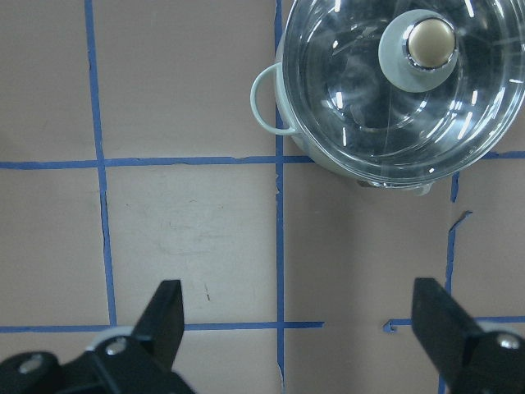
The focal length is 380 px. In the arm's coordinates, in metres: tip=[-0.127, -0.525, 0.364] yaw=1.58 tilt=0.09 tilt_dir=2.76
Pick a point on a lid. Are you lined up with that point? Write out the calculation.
Lid: at (405, 88)
Where the gripper would land: (275, 190)
Gap right in the image ≈ 0.112 m
Gap up in the image ≈ 0.108 m
Image right, in the arm's axes = (cos(yaw), sin(yaw)) = (cos(1.58), sin(1.58)) = (-0.009, 1.000)
Image up, in the arm's axes = (-sin(yaw), cos(yaw)) = (-1.000, -0.009)
Move = gap right * image right + gap up * image up = 0.112 * (-0.009, 1.000) + 0.108 * (-1.000, -0.009) = (-0.109, 0.111) m
Target = tip + move = (-0.127, -0.525) + (-0.109, 0.111) = (-0.236, -0.414) m
Length of the move = sqrt((-0.109)^2 + 0.111^2) = 0.156 m
Lined up (within 0.02 m)? 0.156 >= 0.02, so no
